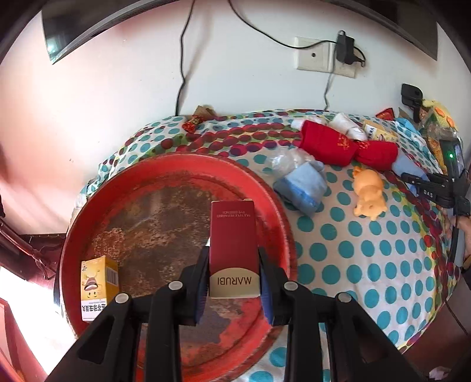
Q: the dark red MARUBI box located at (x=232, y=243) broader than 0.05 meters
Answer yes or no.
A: no
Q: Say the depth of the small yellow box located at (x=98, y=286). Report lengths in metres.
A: around 0.156 meters
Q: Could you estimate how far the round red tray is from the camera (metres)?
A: around 0.244 meters
